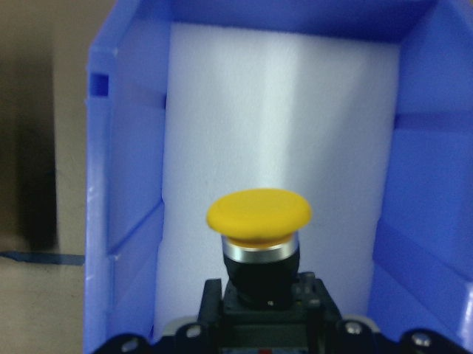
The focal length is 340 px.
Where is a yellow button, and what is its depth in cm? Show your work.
Position in the image: (263, 215)
Edge pixels: (207, 216), (310, 216)
Size in the image = 310 - 207 = 103 px
True size ≈ 4.2 cm
Distance from the camera = focal length × true size / size in the image = 340 × 4.2 / 103 = 13.9 cm
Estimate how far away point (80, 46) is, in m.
0.286
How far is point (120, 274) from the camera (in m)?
0.178
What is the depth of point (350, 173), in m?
0.269
